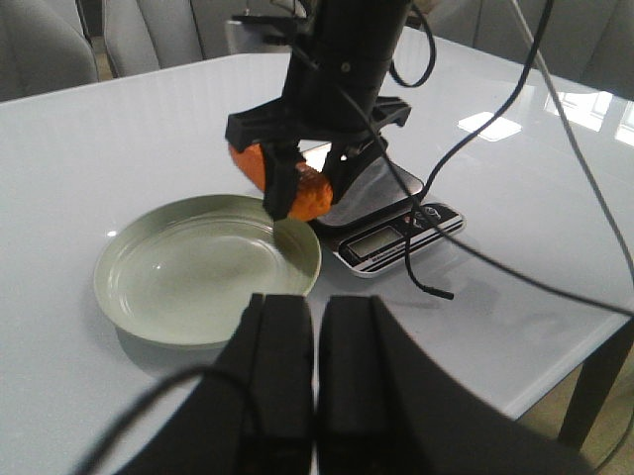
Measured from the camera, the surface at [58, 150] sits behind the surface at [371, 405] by 57cm.
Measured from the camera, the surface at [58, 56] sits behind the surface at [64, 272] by 49cm.
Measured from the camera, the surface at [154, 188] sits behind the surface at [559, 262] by 10cm.
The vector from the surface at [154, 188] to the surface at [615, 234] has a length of 51cm.
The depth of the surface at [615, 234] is 51cm.
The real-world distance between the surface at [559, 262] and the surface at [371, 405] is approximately 46cm.
